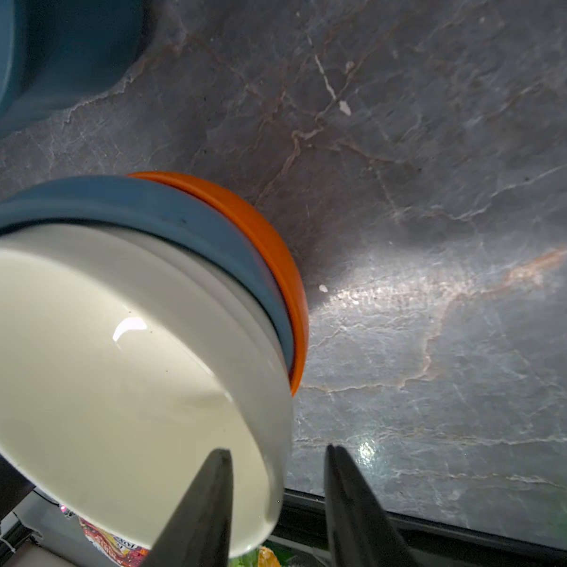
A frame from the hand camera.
Input: From the wrist camera, does the dark teal plastic bin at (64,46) show up left or right of the gripper? Tell me briefly.
Output: My answer: left.
Input: teleop check: sideways distance from claw to the blue bowl at (52,201) in centimeters? Tell me briefly.
Output: It comes to 5.6 centimeters to the left.
Input: How far ahead along the tool axis is the blue bowl at (52,201) from the TCP in centimeters? Tell me briefly.
Output: About 2.1 centimeters, forward only.
Input: Estimate how much forward motion is left before the fingertips come level with the dark teal plastic bin. In centimeters, please. Tell me briefly.
Output: About 7.6 centimeters, forward only.
